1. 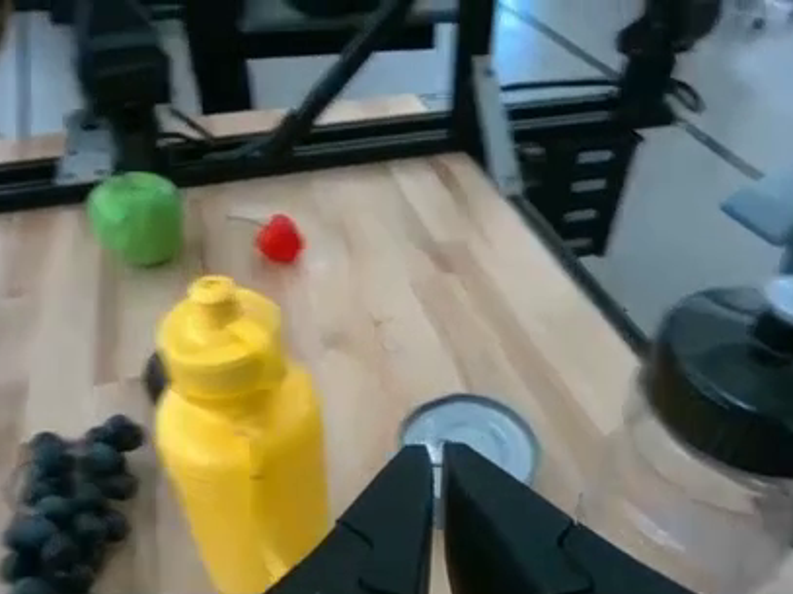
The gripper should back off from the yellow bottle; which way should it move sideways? Right
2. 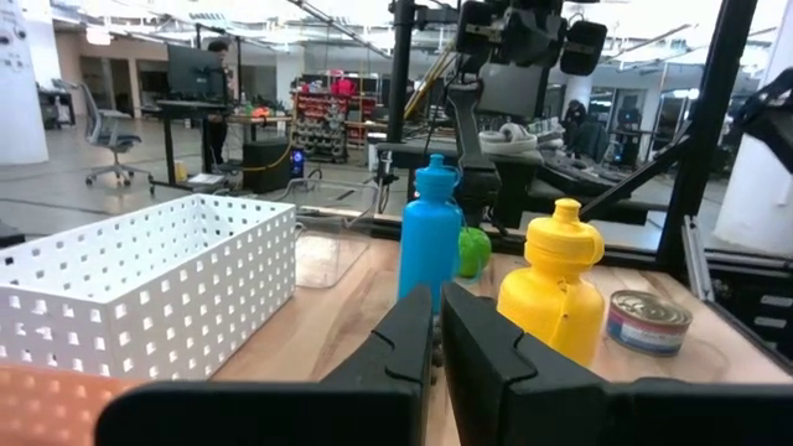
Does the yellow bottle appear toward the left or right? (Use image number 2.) Right
